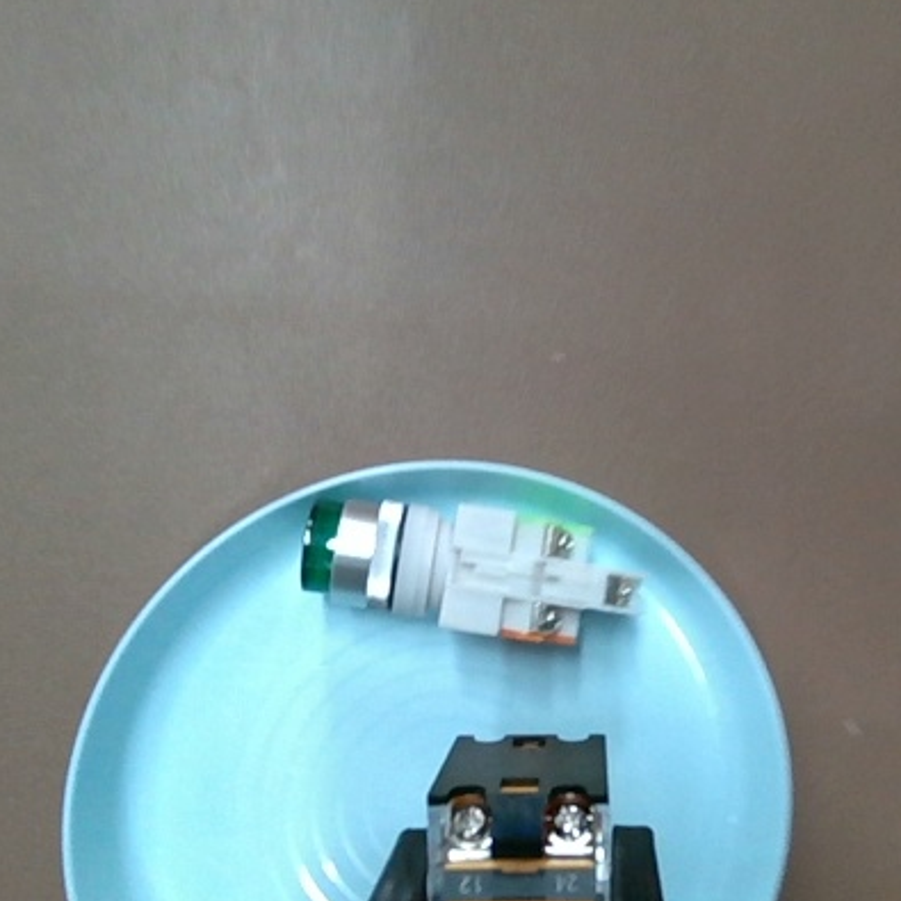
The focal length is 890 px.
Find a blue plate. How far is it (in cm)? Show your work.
Position in the image: (268, 731)
Opposite edges: (79, 742), (773, 685)
Size in the image = √((773 - 79)² + (742 - 685)²) = 696 px
Physical size ≈ 17.6 cm
Distance from the camera = focal length × physical size / size in the image = 890 × 17.6 / 696 = 22.5 cm
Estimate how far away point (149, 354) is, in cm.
22.9
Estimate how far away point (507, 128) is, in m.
0.244
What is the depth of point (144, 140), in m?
0.227
